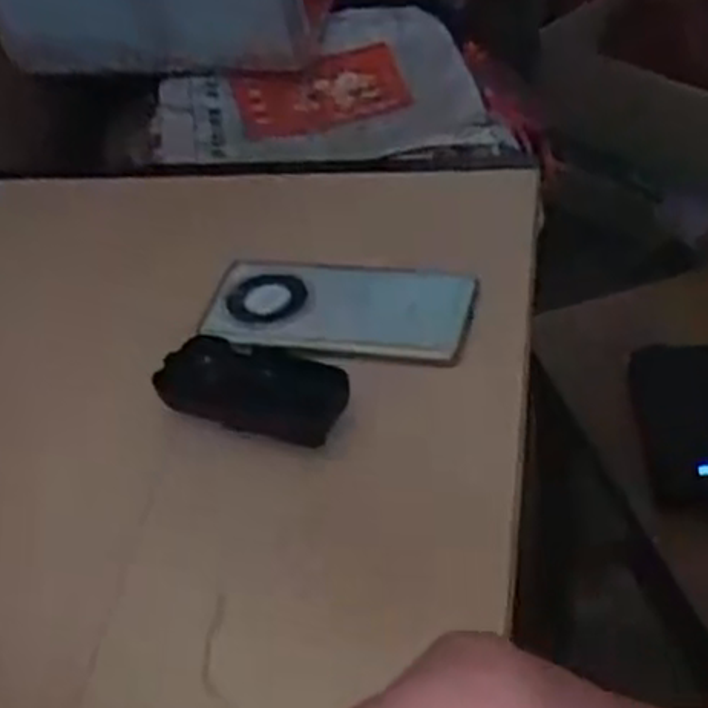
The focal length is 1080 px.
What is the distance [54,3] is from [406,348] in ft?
2.449

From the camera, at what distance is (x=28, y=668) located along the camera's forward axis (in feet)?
1.682

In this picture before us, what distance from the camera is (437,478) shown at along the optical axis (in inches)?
23.18

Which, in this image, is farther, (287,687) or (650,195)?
(650,195)

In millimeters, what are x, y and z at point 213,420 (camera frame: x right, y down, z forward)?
(-77, 37, 594)

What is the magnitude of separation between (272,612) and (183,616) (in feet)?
0.142

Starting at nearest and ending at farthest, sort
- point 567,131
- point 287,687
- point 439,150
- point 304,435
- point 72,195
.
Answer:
point 287,687 → point 304,435 → point 72,195 → point 439,150 → point 567,131

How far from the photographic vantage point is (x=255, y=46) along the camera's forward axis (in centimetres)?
118.5

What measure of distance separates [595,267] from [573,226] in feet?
0.250

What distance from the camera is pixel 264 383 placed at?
0.615m

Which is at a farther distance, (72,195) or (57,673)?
(72,195)

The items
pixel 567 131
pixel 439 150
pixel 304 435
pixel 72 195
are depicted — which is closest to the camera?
pixel 304 435

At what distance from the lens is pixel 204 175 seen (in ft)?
2.741

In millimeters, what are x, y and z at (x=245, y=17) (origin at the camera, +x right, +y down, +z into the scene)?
(-111, -346, 1149)

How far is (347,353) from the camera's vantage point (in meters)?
0.638

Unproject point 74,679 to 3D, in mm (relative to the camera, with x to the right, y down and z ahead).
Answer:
(-135, 157, 517)

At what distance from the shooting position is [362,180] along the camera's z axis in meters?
0.791

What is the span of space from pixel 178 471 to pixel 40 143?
0.800m

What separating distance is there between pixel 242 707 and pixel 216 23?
84.5cm

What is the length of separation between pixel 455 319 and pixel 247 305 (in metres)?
0.131

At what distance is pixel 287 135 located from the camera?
1.176 m

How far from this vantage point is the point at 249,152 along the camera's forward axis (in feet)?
3.730

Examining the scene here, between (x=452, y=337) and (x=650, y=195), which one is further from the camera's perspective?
(x=650, y=195)
